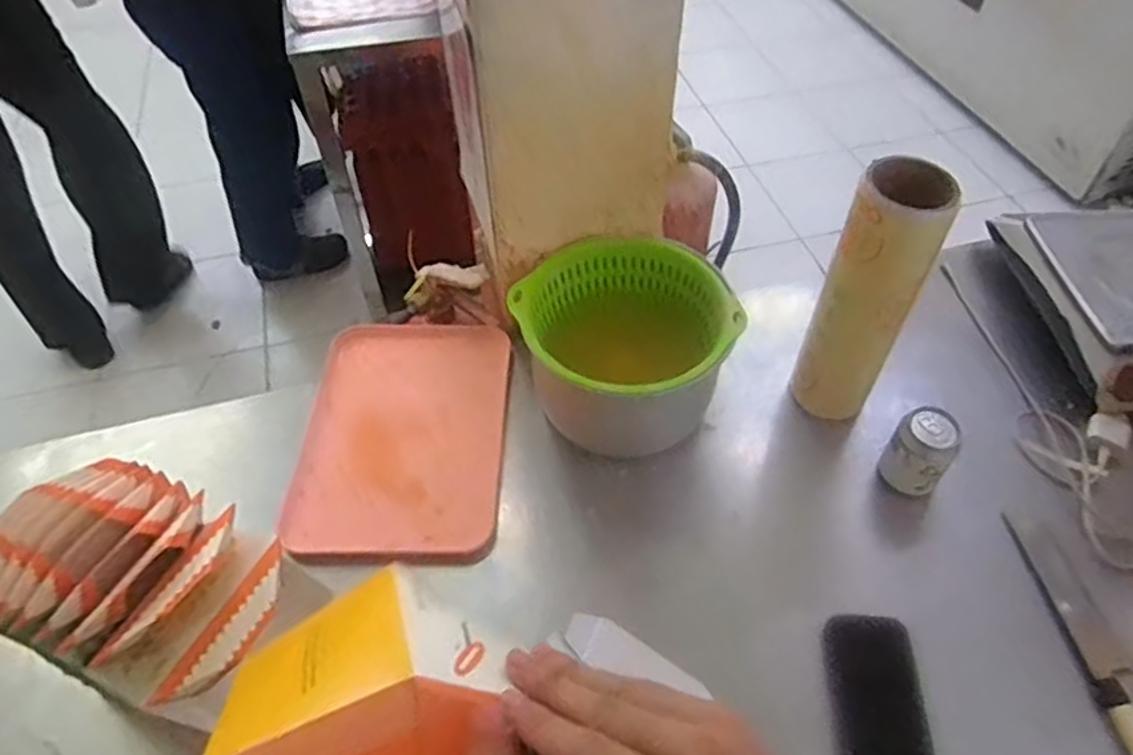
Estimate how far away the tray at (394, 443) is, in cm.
84.7
